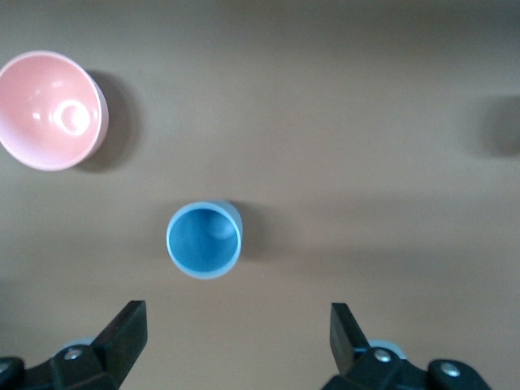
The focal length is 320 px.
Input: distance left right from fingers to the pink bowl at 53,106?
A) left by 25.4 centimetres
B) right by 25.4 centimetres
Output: A
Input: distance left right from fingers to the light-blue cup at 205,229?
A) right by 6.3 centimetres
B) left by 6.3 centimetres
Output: B
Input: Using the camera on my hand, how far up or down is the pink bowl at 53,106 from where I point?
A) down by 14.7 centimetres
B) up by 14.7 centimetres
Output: B
